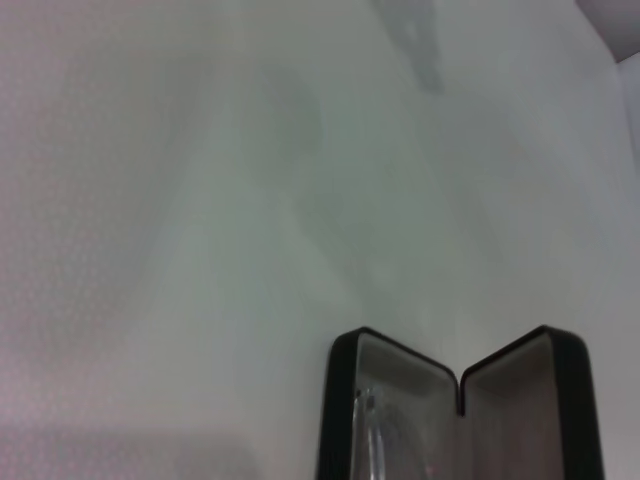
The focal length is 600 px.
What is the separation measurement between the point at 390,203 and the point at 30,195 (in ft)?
0.543

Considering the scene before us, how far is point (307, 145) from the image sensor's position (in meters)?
0.254

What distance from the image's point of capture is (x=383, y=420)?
21.6 centimetres

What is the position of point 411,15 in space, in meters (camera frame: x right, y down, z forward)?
(0.051, -0.135, 0.363)

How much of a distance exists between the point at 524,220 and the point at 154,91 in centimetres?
26.6

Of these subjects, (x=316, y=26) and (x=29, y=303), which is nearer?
(x=29, y=303)

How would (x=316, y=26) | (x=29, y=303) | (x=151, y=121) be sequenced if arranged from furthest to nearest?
(x=316, y=26) > (x=151, y=121) > (x=29, y=303)

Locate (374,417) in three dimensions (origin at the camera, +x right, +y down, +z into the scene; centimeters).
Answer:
(1.7, 6.1, 21.2)

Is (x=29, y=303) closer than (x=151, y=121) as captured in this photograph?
Yes

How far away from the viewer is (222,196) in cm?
21.1

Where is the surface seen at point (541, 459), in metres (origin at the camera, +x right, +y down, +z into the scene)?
(0.067, 0.068, 0.192)

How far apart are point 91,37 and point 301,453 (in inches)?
5.89

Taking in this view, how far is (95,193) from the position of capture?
0.577 ft

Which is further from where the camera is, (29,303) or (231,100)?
(231,100)

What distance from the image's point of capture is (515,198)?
0.391 metres

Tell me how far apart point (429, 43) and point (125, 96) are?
0.229m

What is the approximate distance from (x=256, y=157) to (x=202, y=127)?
25 millimetres

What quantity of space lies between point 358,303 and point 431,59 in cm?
18.7

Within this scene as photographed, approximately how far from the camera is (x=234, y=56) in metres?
0.237

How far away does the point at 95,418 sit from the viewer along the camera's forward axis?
0.513 ft

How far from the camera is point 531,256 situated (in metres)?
0.381

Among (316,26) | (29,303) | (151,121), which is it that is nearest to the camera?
(29,303)

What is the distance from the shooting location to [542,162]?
445 millimetres
